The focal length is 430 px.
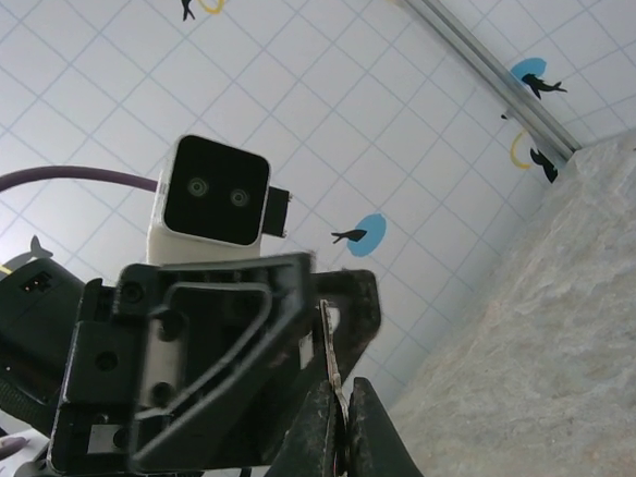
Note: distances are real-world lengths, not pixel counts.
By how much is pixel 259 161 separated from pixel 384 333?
0.590 metres

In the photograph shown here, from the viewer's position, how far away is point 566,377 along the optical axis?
1.380ft

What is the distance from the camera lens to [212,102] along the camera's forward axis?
0.691 metres

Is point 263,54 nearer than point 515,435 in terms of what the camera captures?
No

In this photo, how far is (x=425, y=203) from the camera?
2.467 feet

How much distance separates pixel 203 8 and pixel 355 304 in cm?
72.2

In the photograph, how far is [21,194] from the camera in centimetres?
63.2

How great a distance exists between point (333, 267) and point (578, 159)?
460mm

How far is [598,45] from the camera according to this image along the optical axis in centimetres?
60.4

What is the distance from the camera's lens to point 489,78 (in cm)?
76.1

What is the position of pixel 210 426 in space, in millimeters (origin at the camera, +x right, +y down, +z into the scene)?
(-28, 49, 111)

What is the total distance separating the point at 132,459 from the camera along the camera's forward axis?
116 millimetres

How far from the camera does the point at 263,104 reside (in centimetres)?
70.6

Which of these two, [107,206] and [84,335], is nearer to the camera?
[84,335]

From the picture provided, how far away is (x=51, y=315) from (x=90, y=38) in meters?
0.613

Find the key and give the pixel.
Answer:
(330, 351)

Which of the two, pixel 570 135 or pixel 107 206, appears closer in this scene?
pixel 107 206

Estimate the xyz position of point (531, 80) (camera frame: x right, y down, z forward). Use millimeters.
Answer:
(378, -280, 740)
